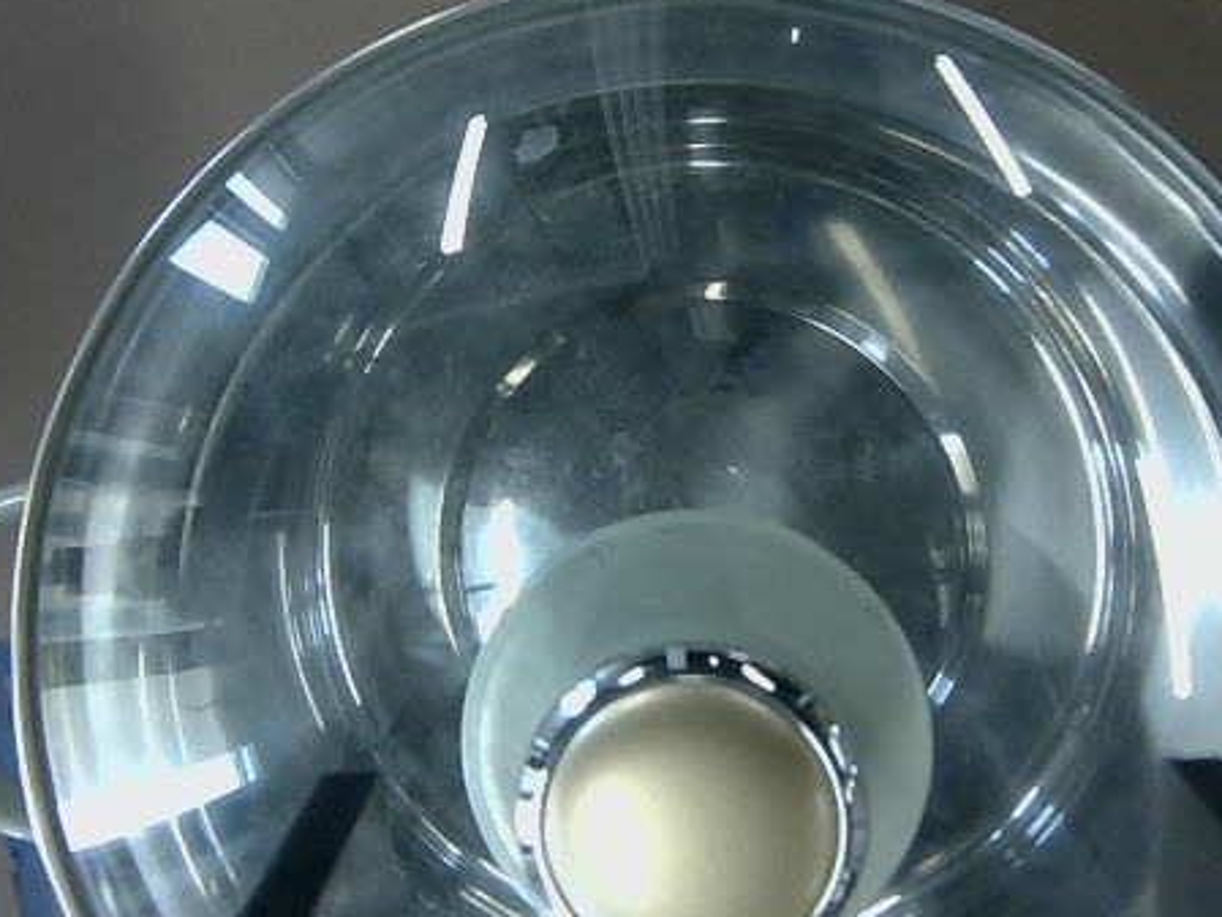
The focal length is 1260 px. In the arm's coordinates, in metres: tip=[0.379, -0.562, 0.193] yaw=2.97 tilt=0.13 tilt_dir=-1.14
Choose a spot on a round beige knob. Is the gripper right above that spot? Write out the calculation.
Round beige knob: pixel (695, 825)
Where the gripper would land: (763, 793)
Gap right in the picture ≈ -0.009 m
Gap up in the picture ≈ -0.003 m
Picture right, in the arm's axes = (cos(yaw), sin(yaw)) = (cos(2.97), sin(2.97)) = (-0.985, 0.171)
Picture up, in the arm's axes = (-sin(yaw), cos(yaw)) = (-0.171, -0.985)
Move = gap right × picture right + gap up × picture up = -0.009 × (-0.985, 0.171) + (-0.003) × (-0.171, -0.985) = (0.009, 0.001) m
Goal = tip + move = (0.379, -0.562) + (0.009, 0.001) = (0.388, -0.561) m
Distance to move = √(0.009² + 0.001²) = 0.009 m
Lined up (within 0.02 m)? 0.009 < 0.02, so yes
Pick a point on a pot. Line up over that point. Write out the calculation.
Pot: pixel (706, 423)
Where the gripper would land: (763, 793)
Gap right in the picture ≈ -0.014 m
Gap up in the picture ≈ 0.038 m
Picture right, in the arm's axes = (cos(yaw), sin(yaw)) = (cos(2.97), sin(2.97)) = (-0.985, 0.171)
Picture up, in the arm's axes = (-sin(yaw), cos(yaw)) = (-0.171, -0.985)
Move = gap right × picture right + gap up × picture up = -0.014 × (-0.985, 0.171) + 0.038 × (-0.171, -0.985) = (0.007, -0.040) m
Goal = tip + move = (0.379, -0.562) + (0.007, -0.040) = (0.386, -0.602) m
Distance to move = √(0.007² + (-0.040)²) = 0.041 m
Lined up before moving (within 0.02 m)? 0.041 ≥ 0.02, so no
